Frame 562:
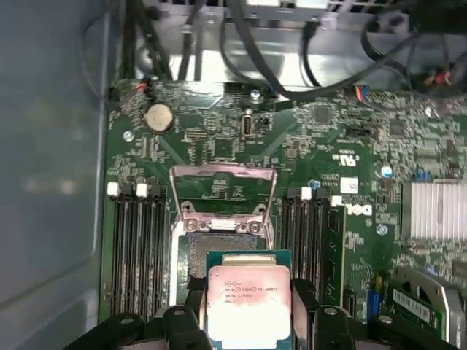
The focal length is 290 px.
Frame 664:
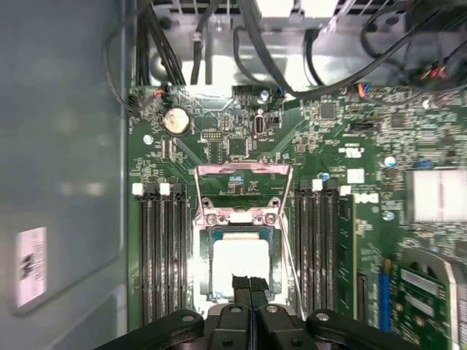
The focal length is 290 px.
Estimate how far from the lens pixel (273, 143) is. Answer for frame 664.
9.3 inches

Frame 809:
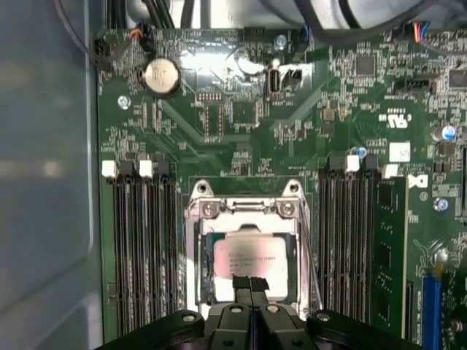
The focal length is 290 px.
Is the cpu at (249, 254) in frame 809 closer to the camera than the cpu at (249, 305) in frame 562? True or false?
false

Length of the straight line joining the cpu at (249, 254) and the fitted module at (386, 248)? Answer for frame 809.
3.1 inches

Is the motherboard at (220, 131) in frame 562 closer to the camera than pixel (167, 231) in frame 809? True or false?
false

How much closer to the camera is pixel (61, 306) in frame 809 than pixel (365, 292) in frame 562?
3.1 inches

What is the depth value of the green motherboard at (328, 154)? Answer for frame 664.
9.4 inches

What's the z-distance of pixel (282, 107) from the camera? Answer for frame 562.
8.8 inches

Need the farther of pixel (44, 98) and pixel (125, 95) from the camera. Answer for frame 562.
pixel (125, 95)

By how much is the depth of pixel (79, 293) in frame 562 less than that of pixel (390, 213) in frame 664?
1.7 inches

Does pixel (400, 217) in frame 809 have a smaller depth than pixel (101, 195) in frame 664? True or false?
true

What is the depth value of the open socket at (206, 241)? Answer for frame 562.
8.4 inches

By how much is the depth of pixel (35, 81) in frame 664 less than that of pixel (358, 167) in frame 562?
3.8 inches

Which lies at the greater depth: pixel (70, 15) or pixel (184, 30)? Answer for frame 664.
pixel (184, 30)

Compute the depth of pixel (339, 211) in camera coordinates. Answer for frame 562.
7.6 inches

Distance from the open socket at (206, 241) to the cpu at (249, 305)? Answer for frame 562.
2.9 inches

